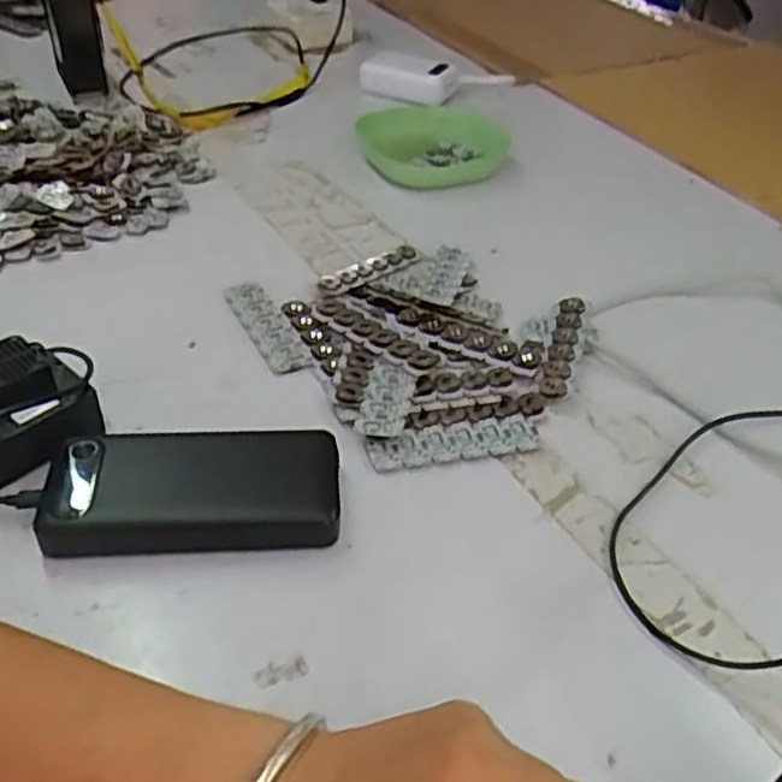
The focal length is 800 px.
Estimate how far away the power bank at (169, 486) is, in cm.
44.4
